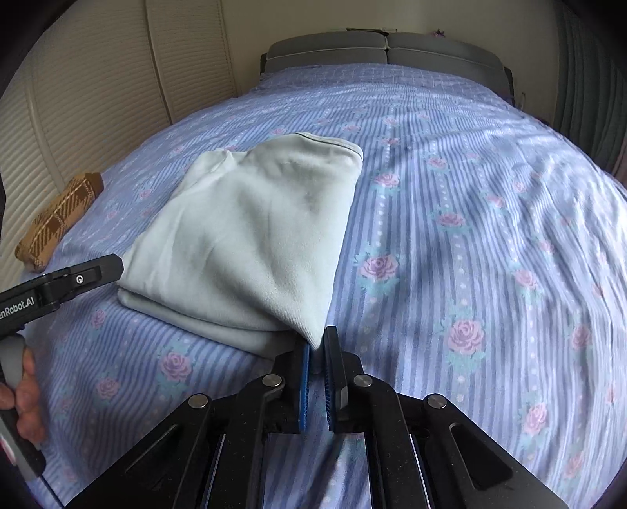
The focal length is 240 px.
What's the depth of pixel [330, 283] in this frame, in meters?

The camera is 0.13 meters from pixel [330, 283].

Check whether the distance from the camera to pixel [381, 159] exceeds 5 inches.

Yep.

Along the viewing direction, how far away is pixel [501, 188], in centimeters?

Close to 18 centimeters.

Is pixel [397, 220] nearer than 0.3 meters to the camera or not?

Yep.

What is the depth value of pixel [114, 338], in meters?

0.13 meters.

